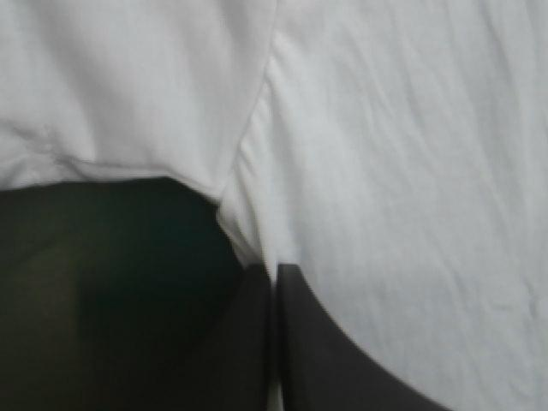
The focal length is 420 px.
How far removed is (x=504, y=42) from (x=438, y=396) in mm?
110

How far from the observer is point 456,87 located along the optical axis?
0.419ft

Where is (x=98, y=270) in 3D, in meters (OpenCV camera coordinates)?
(-0.048, 0.024, 0.119)

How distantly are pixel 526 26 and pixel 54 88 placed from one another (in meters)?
0.14

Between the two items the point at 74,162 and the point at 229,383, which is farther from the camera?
the point at 74,162

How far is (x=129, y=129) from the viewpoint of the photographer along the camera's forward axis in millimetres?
120

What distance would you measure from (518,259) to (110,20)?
140 millimetres

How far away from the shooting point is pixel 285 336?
8.6cm

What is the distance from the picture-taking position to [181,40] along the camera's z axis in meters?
0.12

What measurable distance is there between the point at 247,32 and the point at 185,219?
0.06m

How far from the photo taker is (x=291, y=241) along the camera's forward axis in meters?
0.13

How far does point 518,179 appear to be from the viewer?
0.428 ft

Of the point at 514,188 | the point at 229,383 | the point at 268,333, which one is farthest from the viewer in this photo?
the point at 514,188

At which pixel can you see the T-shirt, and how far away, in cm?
(411, 171), 12.9 cm

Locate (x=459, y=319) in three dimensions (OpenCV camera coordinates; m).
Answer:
(0.058, 0.042, 0.132)

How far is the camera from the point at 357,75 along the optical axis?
12.7 cm

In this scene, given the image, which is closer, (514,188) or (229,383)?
(229,383)

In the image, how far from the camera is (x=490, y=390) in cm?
13.4
